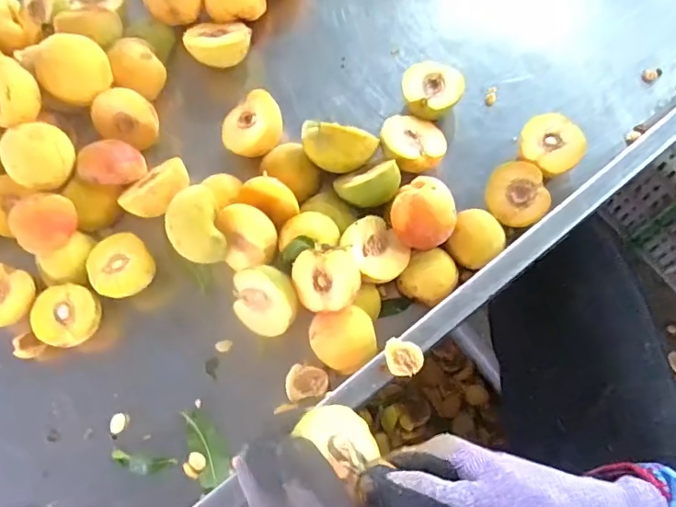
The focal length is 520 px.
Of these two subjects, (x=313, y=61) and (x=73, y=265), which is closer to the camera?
(x=73, y=265)

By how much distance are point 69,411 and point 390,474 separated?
1.101 ft

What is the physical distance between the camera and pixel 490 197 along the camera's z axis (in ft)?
1.511

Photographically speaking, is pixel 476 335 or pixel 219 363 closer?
pixel 219 363

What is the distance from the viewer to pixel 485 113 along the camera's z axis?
52.3 cm

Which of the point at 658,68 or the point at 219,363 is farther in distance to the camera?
the point at 658,68

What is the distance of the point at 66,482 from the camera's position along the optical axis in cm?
44.5

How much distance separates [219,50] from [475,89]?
0.844ft

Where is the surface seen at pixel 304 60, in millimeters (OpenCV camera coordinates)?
(-33, -203, 571)

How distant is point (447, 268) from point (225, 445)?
24.5 cm

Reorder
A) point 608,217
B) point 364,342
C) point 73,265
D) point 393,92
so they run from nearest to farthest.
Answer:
point 364,342
point 73,265
point 393,92
point 608,217

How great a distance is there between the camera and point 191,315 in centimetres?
48.6

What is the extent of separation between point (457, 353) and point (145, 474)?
13.69 inches

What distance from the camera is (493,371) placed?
0.544m

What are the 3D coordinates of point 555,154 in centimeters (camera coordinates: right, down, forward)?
(20.0, -9.1, 46.8)

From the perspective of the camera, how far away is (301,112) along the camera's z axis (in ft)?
1.790

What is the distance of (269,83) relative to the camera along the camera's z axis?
56.3cm

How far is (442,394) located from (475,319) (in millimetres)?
99

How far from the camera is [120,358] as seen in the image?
0.479 metres

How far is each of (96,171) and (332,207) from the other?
21.5 centimetres

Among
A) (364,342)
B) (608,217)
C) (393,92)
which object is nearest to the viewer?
(364,342)

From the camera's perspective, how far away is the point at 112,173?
0.488 metres

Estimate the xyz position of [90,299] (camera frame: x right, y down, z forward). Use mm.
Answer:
(-216, 42, 472)
